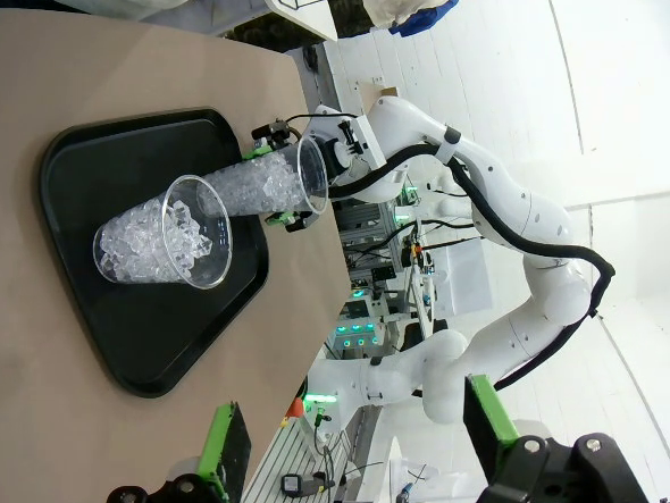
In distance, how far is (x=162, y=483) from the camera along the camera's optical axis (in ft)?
1.145

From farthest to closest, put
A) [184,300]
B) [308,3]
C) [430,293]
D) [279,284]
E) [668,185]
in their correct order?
[668,185]
[430,293]
[308,3]
[279,284]
[184,300]

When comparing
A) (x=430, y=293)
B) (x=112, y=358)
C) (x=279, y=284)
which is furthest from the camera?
(x=430, y=293)

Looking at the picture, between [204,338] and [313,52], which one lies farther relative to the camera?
[313,52]

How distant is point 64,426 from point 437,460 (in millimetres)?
3141

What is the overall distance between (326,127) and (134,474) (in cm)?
50.7

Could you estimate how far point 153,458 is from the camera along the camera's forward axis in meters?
0.349

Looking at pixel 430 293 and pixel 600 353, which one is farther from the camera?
pixel 600 353

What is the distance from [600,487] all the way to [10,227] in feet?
1.222

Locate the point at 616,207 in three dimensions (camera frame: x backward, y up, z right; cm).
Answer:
(-343.5, 49.8, 281.3)

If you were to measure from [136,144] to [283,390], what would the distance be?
0.440 metres

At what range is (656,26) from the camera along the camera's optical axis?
8.437ft

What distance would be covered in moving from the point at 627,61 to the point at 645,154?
3.078 feet

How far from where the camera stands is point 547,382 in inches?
129.04

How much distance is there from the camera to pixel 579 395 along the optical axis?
291.2 cm

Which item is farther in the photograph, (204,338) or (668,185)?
(668,185)

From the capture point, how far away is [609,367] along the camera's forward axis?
301.6cm

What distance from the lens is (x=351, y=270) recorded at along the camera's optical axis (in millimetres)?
2963

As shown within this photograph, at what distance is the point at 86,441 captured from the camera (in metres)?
0.279

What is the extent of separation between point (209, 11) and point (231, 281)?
2187 mm

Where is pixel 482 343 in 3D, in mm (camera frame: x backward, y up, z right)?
(-795, -188, 304)

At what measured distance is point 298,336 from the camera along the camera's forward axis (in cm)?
72.5

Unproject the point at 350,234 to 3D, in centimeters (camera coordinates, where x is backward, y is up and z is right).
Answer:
(-279.1, 11.8, 10.3)
